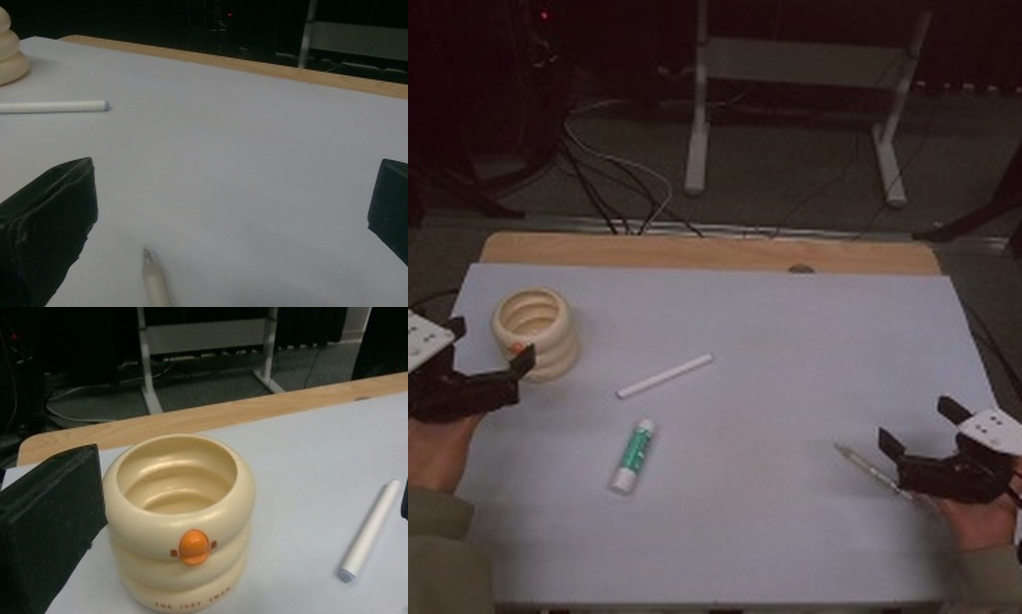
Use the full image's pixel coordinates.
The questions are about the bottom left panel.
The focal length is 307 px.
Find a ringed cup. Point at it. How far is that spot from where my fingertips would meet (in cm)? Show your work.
Where the fingertips would meet: pixel (250, 465), depth ≈ 11.4 cm
Ringed cup: pixel (177, 518), depth ≈ 17.1 cm
Ahead = object depth - fingertip depth = 17.1 - 11.4 = 5.7 cm
Right of the fingertips ≈ -3.5 cm
Down from the fingertips ≈ 3.4 cm
Distance = sqrt(ahead^2 + right^2 + down^2) = sqrt(5.7^2 + (-3.5)^2 + 3.4^2) = 7.5 cm
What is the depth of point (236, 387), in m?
1.89
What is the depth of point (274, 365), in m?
2.21
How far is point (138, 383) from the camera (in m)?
1.91
